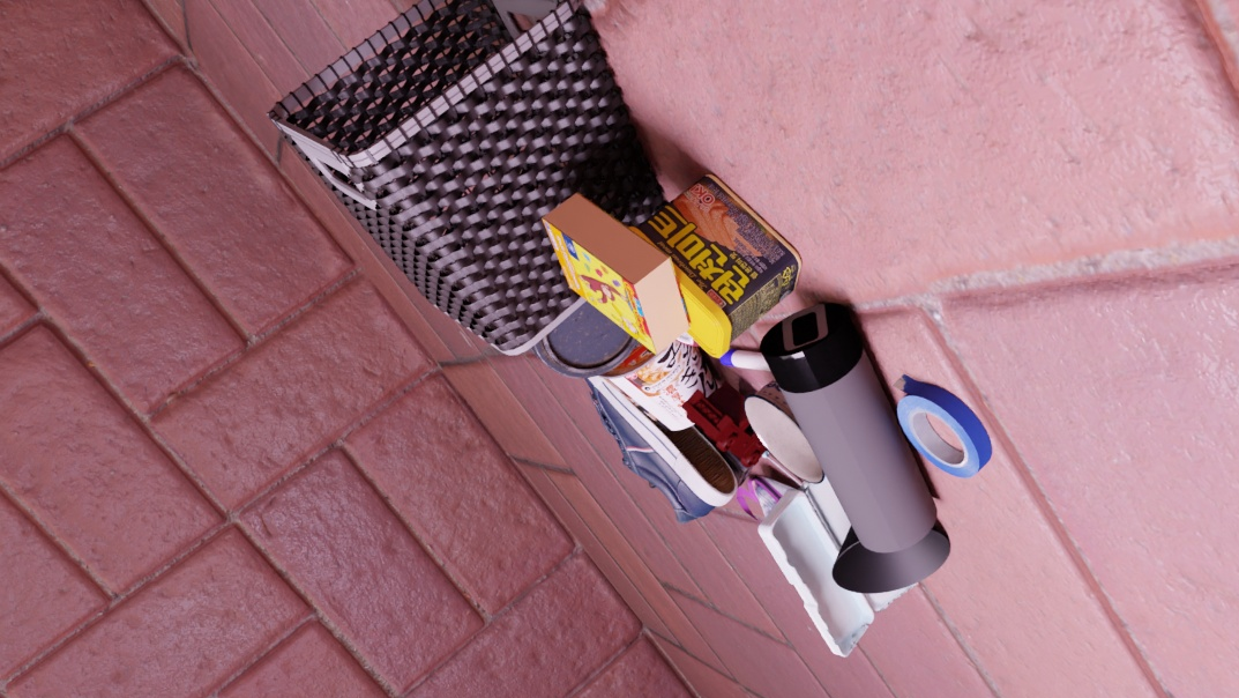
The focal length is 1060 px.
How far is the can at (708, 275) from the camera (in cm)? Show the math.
Edge pixels: (666, 204), (765, 314)
True span ≈ 13.2 cm
Apparent span = √((765 - 666)² + (314 - 204)²) = 148 px
Distance from the camera = focal length · true span / apparent span = 1060 · 13.2 / 148 = 94.5 cm
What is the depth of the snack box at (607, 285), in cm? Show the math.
Edge pixels: (544, 216), (688, 329)
True span ≈ 16.0 cm
Apparent span = √((688 - 544)² + (329 - 216)²) = 183 px
Distance from the camera = focal length · true span / apparent span = 1060 · 16.0 / 183 = 92.7 cm
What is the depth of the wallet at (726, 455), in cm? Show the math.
Edge pixels: (695, 424), (739, 485)
True span ≈ 10.1 cm
Apparent span = √((739 - 695)² + (485 - 424)²) = 75 px
Distance from the camera = focal length · true span / apparent span = 1060 · 10.1 / 75 = 142.7 cm
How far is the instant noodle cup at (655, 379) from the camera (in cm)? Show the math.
Edge pixels: (625, 373), (690, 427)
True span ≈ 10.0 cm
Apparent span = √((690 - 625)² + (427 - 373)²) = 85 px
Distance from the camera = focal length · true span / apparent span = 1060 · 10.0 / 85 = 124.7 cm
